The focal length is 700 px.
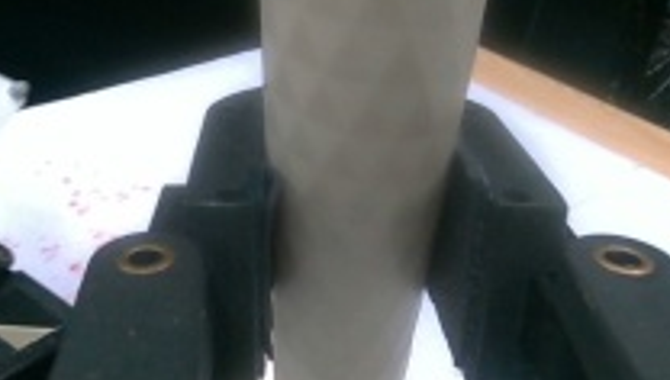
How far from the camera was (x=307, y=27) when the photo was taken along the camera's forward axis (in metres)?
0.071

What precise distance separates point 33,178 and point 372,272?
0.352m

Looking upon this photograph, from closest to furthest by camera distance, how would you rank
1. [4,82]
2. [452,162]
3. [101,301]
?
1. [101,301]
2. [452,162]
3. [4,82]

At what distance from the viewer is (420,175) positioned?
0.083 m

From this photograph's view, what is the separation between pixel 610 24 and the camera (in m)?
1.491

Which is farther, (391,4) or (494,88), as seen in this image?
(494,88)

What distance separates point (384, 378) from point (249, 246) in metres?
0.041

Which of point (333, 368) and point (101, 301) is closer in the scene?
point (101, 301)

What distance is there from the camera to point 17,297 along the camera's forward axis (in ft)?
0.887

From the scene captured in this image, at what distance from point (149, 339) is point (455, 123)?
4.4 centimetres

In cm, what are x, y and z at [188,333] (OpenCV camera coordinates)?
(-1.3, 1.2, 6.2)

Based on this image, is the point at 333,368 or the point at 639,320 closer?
the point at 639,320

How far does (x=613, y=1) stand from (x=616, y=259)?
5.043 feet

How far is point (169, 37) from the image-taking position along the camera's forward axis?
1.157 meters

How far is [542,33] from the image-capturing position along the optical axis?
4.663 feet

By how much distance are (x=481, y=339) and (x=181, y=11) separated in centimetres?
115.2

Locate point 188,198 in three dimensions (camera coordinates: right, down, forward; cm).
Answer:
(-1.6, 0.1, 7.8)

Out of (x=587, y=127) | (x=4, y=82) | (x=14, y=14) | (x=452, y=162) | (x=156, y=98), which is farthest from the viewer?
(x=14, y=14)

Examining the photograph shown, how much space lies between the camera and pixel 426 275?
0.098 meters

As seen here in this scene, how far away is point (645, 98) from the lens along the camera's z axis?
1.819 metres

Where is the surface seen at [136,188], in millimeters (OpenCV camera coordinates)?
(-113, -1, 393)

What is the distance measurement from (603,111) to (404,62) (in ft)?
1.737

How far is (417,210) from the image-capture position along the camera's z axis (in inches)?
3.40
